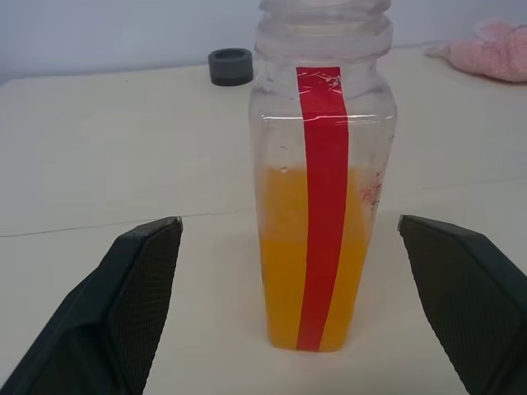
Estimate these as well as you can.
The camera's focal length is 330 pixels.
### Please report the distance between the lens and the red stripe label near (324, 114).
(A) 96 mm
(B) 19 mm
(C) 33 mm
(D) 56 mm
A

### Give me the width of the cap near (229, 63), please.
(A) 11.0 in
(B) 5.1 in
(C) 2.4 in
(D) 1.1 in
C

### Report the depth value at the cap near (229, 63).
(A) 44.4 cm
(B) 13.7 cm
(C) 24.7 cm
A

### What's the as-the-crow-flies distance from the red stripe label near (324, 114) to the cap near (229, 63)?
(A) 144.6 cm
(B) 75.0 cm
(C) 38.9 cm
C

